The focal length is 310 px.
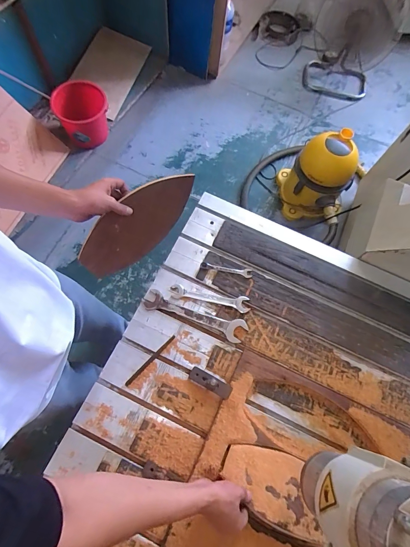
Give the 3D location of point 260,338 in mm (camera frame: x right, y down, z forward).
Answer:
(131, 155, 726)

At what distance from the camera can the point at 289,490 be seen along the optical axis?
589mm

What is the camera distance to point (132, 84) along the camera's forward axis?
193.0cm

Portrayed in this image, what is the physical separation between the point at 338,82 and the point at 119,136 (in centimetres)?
156.0

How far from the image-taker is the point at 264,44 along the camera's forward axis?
7.497 feet

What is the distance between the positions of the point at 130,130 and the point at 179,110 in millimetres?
364

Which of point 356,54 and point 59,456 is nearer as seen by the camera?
point 59,456

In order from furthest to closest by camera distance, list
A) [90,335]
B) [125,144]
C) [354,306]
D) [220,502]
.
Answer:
[125,144] → [90,335] → [354,306] → [220,502]

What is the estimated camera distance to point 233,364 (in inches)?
27.69

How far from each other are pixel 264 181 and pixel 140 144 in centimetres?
76.9

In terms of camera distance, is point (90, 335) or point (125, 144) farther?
point (125, 144)

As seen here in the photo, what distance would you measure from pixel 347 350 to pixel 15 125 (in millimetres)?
1729

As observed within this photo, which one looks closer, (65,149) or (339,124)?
(65,149)

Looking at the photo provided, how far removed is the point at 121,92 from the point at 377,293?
1906 mm

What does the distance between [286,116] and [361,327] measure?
1.740m

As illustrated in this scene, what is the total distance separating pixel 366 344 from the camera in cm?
74.1

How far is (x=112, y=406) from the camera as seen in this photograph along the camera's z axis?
0.656 m

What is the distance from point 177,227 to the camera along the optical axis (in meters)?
1.697

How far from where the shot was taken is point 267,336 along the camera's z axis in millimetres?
729

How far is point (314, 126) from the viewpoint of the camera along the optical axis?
6.607 feet

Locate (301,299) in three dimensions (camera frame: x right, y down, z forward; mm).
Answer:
(242, 65, 770)

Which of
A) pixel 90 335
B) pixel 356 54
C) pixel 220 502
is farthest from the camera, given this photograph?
pixel 356 54

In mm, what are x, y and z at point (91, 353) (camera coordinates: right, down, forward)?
(-425, 302, 1149)
